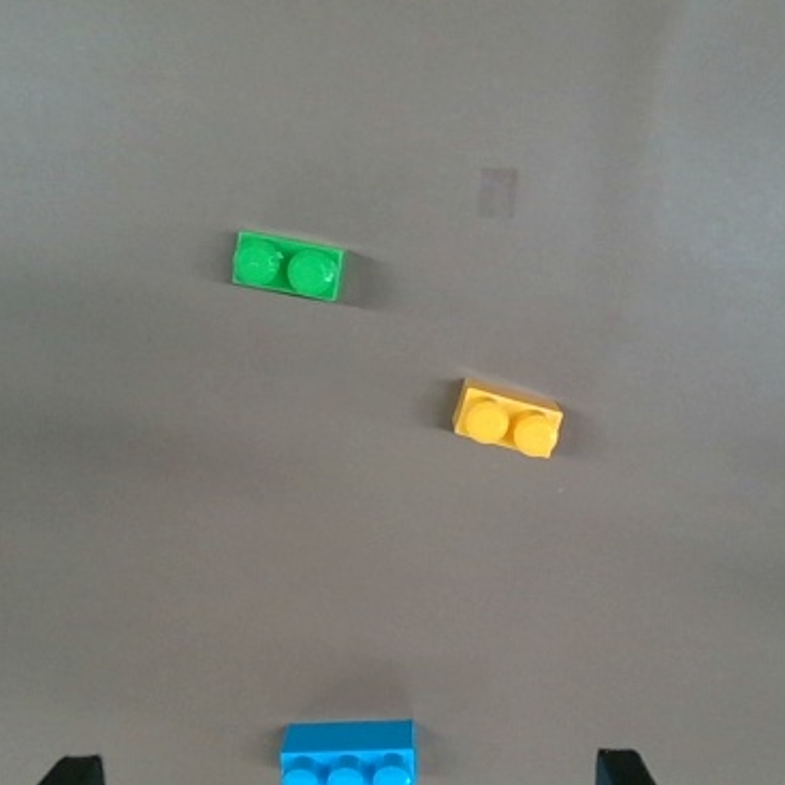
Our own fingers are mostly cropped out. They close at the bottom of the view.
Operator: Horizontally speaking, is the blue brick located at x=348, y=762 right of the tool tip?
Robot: No.
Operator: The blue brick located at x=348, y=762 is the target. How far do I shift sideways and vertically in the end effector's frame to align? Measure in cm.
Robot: Left: 3.1 cm, down: 18.7 cm.
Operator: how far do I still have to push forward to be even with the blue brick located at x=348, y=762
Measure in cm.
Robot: 39.6 cm.
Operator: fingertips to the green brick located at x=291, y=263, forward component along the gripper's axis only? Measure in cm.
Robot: 33.1 cm.
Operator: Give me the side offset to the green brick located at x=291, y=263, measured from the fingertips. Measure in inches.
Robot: Left: 2.3 in.
